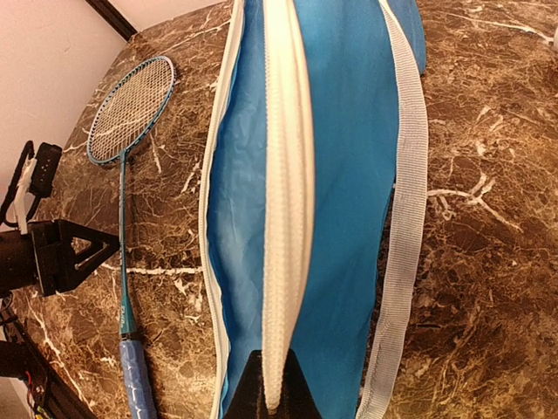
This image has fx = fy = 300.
- What's the additional depth of pixel (73, 123) compared with pixel (479, 291)? Measure in m.
= 0.406
- Is pixel (405, 136) more than 0.3m from where the picture was taken? Write 1 for yes and 0 for no.
= 0
- Which is closest to the camera between pixel (63, 245) and pixel (502, 397)?
= pixel (502, 397)
- Identify whichever of pixel (473, 127) and pixel (430, 351) lies farther from the camera.
= pixel (473, 127)
- What's the as-the-crow-flies distance from pixel (405, 136) to pixel (502, 397)? Measure in m.
= 0.217
- Measure the straight-line distance from pixel (430, 351) to pixel (479, 291). Measure in m.
= 0.056
- need distance pixel (63, 245) to pixel (473, 127)
Measure in m.
= 0.386
